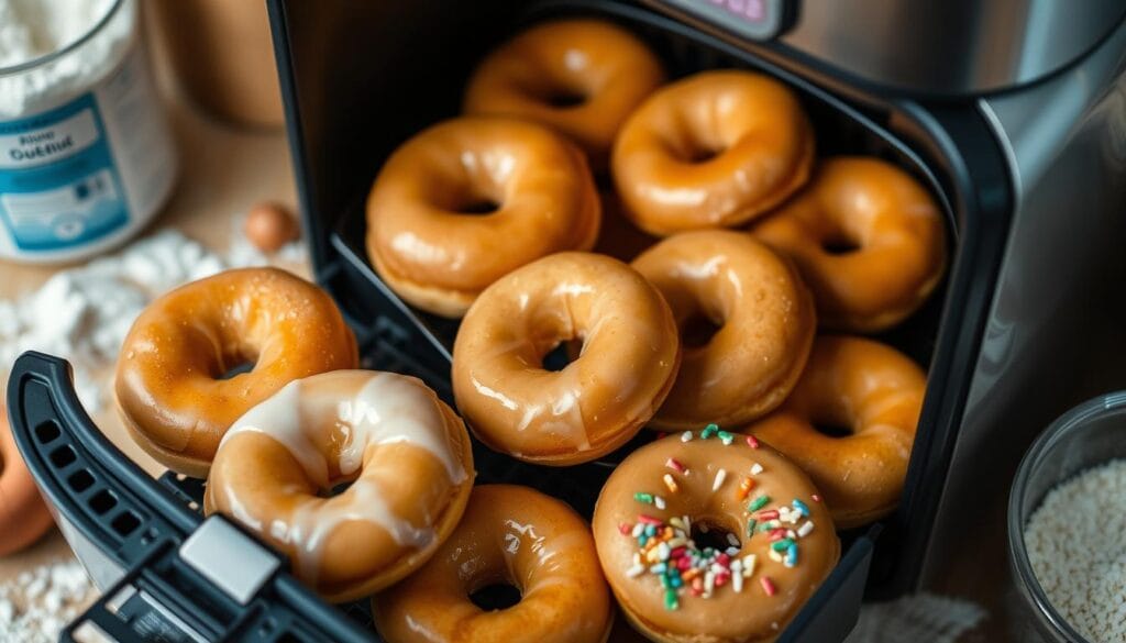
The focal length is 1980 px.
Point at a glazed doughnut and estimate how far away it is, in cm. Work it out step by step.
Pixel: (332, 454)
Edges: (208, 484), (472, 472)
Apparent span = sqrt((472 - 208)^2 + (484 - 472)^2) = 264 px
Actual span ≈ 8.3 cm
Distance = focal length * actual span / apparent span = 1980 * 8.3 / 264 = 62.2 cm
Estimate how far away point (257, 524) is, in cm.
60.9
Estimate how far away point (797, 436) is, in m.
0.692
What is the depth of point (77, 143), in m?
0.807
